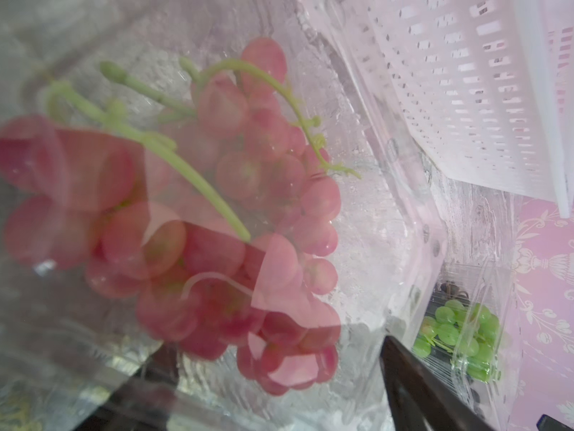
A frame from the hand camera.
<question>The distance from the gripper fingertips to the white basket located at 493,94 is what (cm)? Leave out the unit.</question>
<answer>16.4</answer>
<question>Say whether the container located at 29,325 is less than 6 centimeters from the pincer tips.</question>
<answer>nope</answer>
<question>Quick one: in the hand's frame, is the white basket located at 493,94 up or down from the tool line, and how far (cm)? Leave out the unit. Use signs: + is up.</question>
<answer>8.2</answer>
